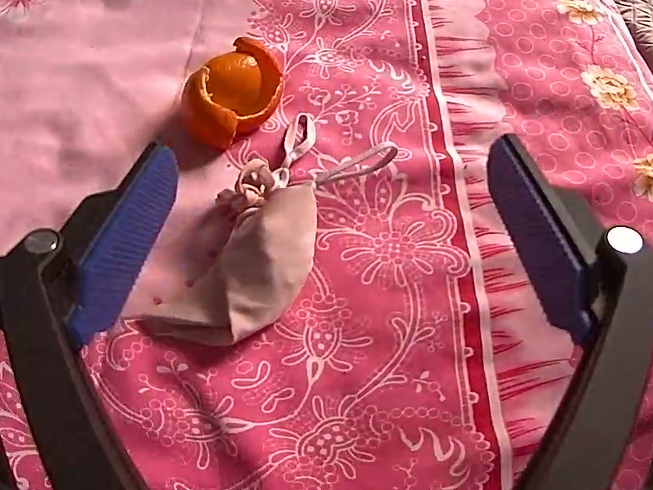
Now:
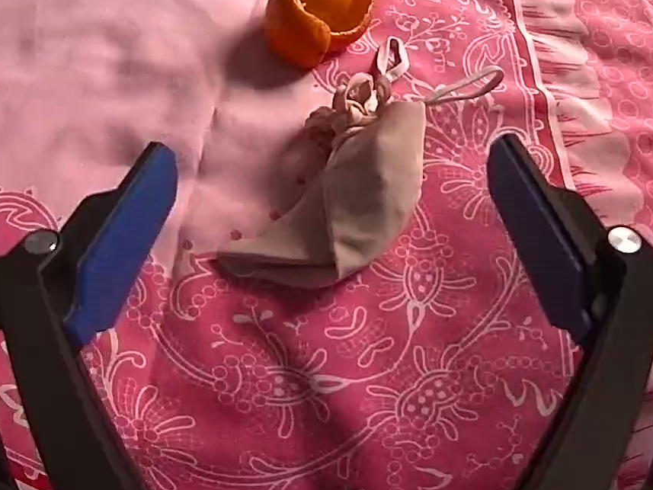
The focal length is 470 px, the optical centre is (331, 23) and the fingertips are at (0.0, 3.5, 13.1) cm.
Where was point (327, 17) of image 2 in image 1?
[234, 103]
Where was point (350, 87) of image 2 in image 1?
[247, 171]
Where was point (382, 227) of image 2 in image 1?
[273, 297]
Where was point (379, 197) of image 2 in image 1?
[267, 272]
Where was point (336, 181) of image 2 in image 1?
[230, 258]
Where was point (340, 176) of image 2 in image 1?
[232, 254]
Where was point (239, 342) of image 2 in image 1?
[162, 389]
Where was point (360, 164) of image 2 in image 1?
[248, 244]
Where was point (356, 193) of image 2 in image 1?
[247, 268]
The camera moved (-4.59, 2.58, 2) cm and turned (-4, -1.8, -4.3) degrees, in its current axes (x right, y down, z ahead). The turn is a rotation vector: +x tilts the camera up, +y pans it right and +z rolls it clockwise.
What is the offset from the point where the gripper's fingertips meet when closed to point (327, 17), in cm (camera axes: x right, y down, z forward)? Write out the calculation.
Match in image 1: (234, 103)
Lens distortion: small
Without the rotation = (234, 103) rotated by (4, 1.8, 4.3) degrees = (246, 62)
Disparity in x = 246 - 327 = -81 px
Pixels from centre = 246 - 331 = -85 px
Depth = (focal length * move right - pixels from centre * move ahead) / disparity = (470 * (-4.59) - (-85) * 2) / (-81) = (-2157.3 - (-170)) / (-81) = -1987.3 / (-81) = 24.5 cm
Right of the camera = (x - centre x) * depth / focal length = (327 - 331) * 24.5 / 470 = -0.2 cm
Down from the camera = (y - centre y) * depth / focal length = (17 - 23) * 24.5 / 470 = -0.3 cm
From the fingertips = (right, down, depth) - fingertips = (-0.2, -0.3, 24.5) - (0.0, 3.5, 13.1) = (-0.2, -3.8, 11.4) cm
Would the fingertips close on that exact spot? no
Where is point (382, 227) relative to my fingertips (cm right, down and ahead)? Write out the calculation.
Match in image 1: (273, 297)
Lens distortion: too large to triangulate
Depth by eye: about 15.9 cm
Right of the camera: about 1.8 cm
Down from the camera: about 7.4 cm
From the fingertips = (right, down, depth) - fingertips = (1.8, 7.4, 15.9) - (0.0, 3.5, 13.1) = (1.8, 3.9, 2.8) cm
Would the fingertips close on that exact spot? no
